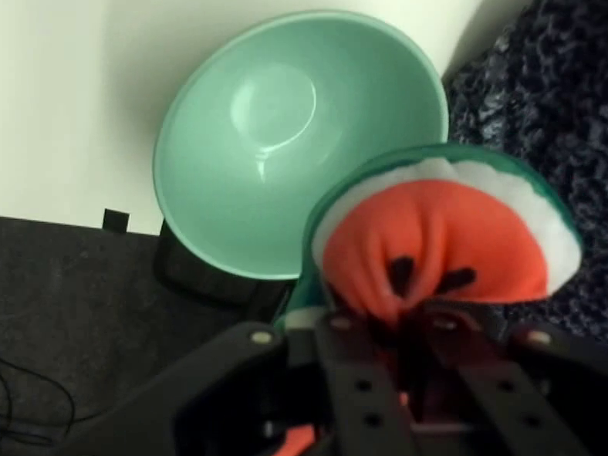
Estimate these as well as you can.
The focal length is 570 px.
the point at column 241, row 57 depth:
34 cm
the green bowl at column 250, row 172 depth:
39 cm
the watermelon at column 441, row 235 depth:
14 cm
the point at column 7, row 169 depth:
36 cm
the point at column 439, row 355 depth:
12 cm
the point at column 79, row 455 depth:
9 cm
